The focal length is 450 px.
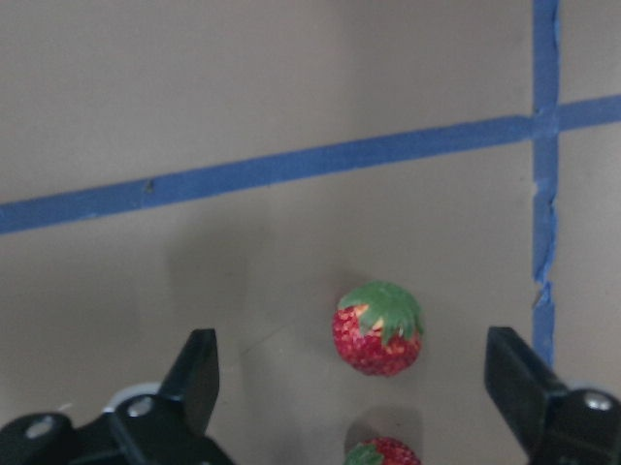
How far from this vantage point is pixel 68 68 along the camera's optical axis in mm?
135

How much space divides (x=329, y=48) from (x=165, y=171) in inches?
2.59

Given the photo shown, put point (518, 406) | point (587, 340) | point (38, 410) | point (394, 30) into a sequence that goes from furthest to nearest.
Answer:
point (587, 340) > point (38, 410) > point (394, 30) > point (518, 406)

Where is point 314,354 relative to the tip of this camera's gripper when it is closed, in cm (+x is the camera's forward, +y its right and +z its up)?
(1.5, -1.3, -0.9)

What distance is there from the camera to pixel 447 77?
151 millimetres

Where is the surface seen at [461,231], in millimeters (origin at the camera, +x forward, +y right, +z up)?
(168, 53, 0)

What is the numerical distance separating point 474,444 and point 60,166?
0.197 meters

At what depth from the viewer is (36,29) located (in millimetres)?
131

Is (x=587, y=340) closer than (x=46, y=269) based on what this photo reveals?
No

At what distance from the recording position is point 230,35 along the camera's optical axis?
13.9 cm

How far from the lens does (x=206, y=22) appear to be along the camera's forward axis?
0.448 feet

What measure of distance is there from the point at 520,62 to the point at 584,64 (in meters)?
0.024

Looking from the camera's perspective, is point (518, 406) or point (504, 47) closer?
point (518, 406)

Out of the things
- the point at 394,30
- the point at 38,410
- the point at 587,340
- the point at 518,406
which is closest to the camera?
the point at 518,406

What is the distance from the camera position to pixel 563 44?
15.4cm

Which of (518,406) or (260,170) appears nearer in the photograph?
(518,406)

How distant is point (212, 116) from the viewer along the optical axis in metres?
0.144

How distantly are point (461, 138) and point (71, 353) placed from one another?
157 millimetres

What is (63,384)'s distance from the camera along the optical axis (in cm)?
16.4

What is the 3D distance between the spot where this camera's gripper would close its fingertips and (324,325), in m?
0.016

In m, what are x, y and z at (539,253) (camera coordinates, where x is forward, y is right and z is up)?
(0.176, 0.086, -0.009)

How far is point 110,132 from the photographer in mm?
142

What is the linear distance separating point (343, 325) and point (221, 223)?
54mm

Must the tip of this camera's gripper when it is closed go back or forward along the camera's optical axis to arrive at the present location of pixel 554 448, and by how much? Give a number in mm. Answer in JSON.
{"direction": "back", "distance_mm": 80}

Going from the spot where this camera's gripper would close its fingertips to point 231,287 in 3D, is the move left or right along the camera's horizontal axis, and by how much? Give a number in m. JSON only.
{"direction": "left", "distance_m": 0.042}

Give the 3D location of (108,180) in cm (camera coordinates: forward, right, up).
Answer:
(14.6, -6.7, 1.6)
